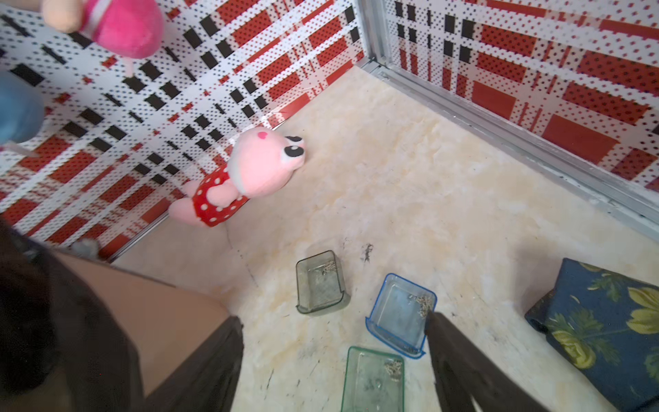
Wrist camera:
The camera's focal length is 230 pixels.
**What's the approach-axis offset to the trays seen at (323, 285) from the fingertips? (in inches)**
5.8 inches

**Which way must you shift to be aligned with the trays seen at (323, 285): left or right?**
left

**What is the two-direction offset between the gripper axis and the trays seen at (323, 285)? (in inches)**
left: 0.5 inches and down: 4.8 inches

